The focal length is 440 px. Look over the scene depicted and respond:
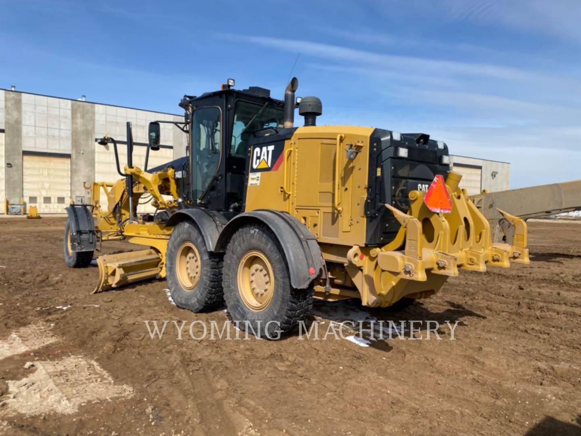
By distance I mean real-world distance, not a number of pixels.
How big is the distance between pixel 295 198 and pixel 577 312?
14.3 feet

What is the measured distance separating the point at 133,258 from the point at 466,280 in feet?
19.7

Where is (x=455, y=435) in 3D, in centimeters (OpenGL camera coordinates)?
(111, -146, -296)

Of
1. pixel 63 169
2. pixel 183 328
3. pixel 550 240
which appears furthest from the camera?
pixel 63 169

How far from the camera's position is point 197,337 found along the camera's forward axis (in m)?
4.82

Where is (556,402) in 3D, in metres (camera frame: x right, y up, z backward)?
(2.09, -1.45, -3.46)

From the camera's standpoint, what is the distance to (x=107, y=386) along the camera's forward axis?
140 inches

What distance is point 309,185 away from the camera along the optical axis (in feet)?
16.1

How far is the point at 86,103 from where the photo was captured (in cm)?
3003

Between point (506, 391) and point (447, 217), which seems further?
point (447, 217)

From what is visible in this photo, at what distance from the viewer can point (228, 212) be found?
19.9 feet

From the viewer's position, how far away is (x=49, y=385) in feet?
11.6

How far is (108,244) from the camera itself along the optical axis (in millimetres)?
14016

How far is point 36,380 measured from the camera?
3602 millimetres

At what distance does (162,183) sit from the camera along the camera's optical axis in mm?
7766

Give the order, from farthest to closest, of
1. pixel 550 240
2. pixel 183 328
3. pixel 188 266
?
pixel 550 240 → pixel 188 266 → pixel 183 328

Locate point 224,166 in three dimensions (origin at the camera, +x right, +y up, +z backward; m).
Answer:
(-0.90, 0.71, -6.00)

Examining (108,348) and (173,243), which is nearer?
(108,348)

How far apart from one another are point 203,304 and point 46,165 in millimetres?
28202

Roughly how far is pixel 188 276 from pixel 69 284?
2.72m

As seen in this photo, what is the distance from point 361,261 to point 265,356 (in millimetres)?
1353

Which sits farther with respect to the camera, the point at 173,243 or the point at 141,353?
the point at 173,243

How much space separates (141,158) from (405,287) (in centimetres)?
2957
